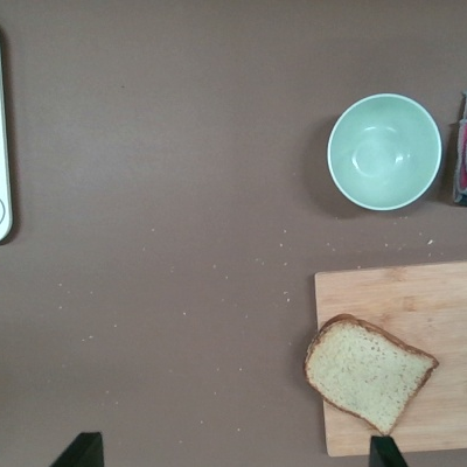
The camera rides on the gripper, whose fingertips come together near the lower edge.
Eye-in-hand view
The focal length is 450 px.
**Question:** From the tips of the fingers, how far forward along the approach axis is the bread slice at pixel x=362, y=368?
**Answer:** 0.369 m or so.

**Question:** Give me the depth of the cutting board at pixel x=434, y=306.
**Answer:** That's 0.542 m.

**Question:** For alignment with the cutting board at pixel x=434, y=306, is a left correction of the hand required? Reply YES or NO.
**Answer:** NO

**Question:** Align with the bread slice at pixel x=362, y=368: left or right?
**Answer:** Right!

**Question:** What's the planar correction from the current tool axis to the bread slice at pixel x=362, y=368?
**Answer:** Go 0.125 m right and 0.087 m down.

